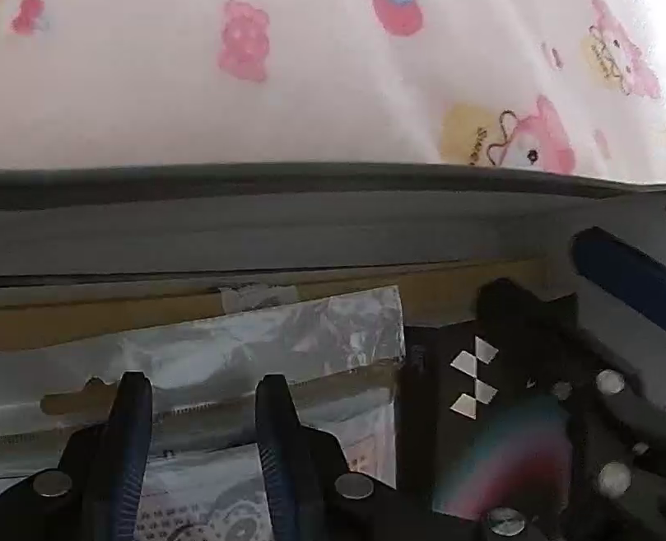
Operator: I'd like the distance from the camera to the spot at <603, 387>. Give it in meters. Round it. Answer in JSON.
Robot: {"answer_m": 0.14}
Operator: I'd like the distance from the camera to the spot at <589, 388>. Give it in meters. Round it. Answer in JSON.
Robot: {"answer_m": 0.14}
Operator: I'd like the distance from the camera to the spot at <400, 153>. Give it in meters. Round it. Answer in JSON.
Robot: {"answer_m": 0.21}
